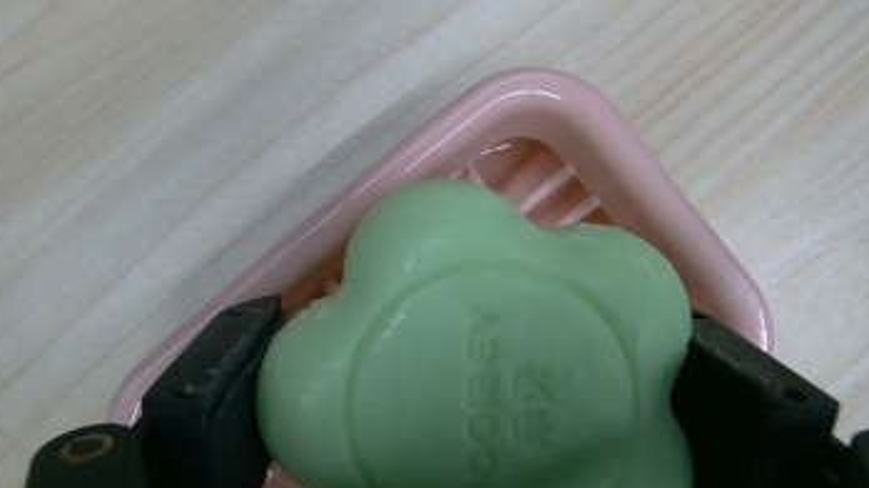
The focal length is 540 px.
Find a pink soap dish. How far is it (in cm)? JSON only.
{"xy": [529, 138], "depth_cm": 12.2}
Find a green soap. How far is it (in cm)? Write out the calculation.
Pixel: (464, 412)
Opposite edges: (260, 387), (671, 387)
Size in the image = 671 - 260 = 411 px
Real size ≈ 5.6 cm
Depth = focal length * real size / size in the image = 540 * 5.6 / 411 = 7.4 cm
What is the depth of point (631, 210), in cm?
11.3
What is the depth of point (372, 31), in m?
0.13
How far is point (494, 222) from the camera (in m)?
0.07
